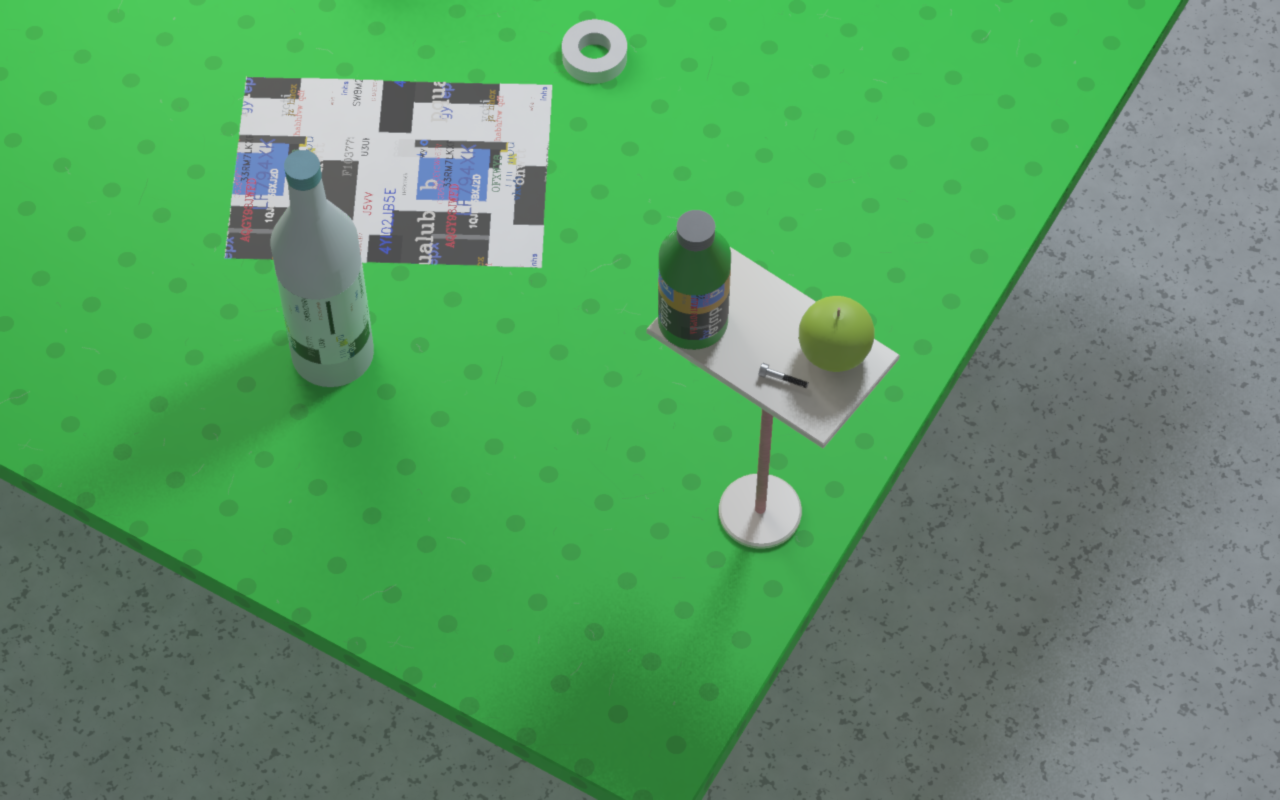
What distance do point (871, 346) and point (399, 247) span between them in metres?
0.605

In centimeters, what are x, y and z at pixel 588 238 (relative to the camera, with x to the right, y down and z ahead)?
(-4.8, -15.2, 288.8)

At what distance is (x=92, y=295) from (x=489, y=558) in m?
0.465

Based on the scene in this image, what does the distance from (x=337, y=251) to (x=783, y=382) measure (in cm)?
42.8

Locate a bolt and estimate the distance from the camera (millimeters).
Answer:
(781, 376), 2461 millimeters

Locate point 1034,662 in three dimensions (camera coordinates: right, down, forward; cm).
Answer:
(46.6, 31.0, 362.6)

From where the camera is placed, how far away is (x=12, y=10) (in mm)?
3022

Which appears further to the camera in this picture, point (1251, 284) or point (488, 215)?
point (1251, 284)

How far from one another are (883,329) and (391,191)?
1.593 feet

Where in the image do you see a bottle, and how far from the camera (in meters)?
[694,283], 2.399 meters

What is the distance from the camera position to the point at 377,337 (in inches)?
111.50

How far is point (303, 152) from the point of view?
2.571 m

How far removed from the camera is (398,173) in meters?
2.924

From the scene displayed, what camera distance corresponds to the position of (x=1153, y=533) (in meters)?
3.713

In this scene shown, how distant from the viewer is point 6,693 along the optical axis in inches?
141.89

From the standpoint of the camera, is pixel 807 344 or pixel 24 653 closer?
pixel 807 344

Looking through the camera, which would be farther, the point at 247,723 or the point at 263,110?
the point at 247,723

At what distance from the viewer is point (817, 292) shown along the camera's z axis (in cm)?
285.8

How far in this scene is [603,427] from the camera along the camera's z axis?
9.135 feet
